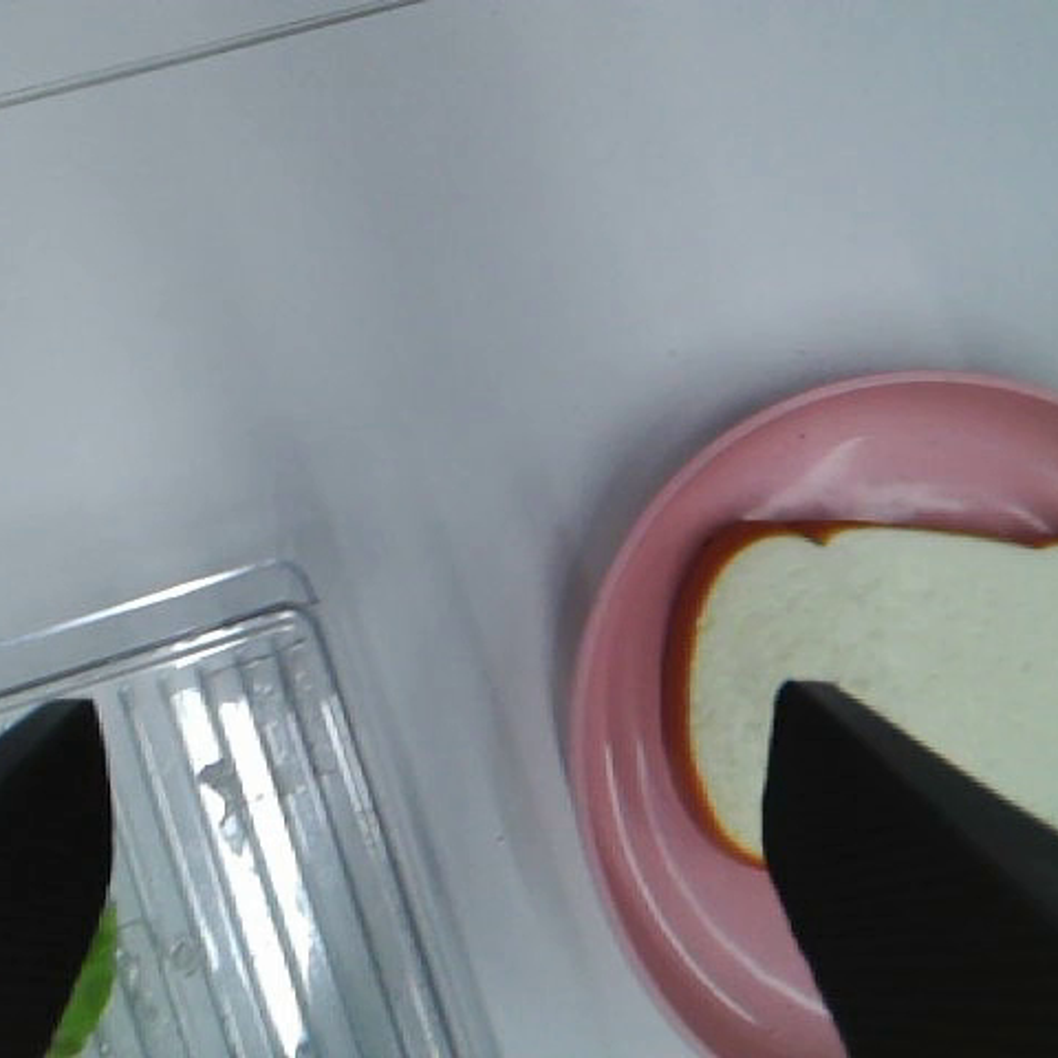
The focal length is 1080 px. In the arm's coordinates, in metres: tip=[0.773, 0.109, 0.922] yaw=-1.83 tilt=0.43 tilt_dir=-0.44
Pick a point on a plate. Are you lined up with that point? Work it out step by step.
Plate: at (975, 452)
Going straight down, the gripper lands at: (361, 627)
Error right in the image ≈ 0.176 m
Error up in the image ≈ 0.054 m
Image right, in the arm's axes = (cos(yaw), sin(yaw)) = (cos(-1.83), sin(-1.83)) = (-0.256, -0.967)
Image up, in the arm's axes = (-sin(yaw), cos(yaw)) = (0.967, -0.256)
Move = error right × image right + error up × image up = 0.176 × (-0.256, -0.967) + 0.054 × (0.967, -0.256) = (0.007, -0.184) m
Goal = tip + move = (0.773, 0.109) + (0.007, -0.184) = (0.780, -0.075) m
Distance to move = √(0.007² + (-0.184)²) = 0.184 m
Lined up (within 0.02 m)? 0.184 ≥ 0.02, so no
